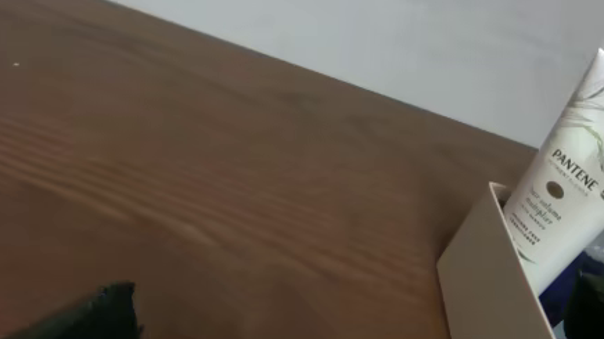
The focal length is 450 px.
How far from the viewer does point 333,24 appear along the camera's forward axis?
0.567 m

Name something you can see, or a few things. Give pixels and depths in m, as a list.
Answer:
- box wall [493,294]: 0.270 m
- tube [596,151]: 0.238 m

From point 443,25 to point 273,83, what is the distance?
0.746 ft

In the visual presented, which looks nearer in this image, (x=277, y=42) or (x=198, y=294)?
(x=198, y=294)

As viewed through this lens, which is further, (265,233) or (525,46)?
(525,46)

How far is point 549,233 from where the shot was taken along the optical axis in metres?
0.259

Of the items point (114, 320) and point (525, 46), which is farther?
point (525, 46)

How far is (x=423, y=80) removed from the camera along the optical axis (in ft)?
1.945

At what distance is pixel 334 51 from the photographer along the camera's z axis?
0.588m

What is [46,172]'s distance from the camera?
1.092ft

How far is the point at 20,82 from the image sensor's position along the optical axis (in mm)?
404

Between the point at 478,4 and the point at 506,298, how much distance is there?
0.400 m

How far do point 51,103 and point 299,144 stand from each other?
0.219 metres

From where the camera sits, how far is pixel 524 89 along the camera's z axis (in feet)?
1.895

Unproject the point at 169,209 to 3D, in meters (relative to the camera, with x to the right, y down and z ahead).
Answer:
(-0.094, 0.028, 0.337)

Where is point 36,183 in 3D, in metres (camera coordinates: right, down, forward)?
(-0.179, 0.009, 0.323)

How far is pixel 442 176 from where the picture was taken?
19.06 inches

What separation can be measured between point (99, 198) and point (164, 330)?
113mm
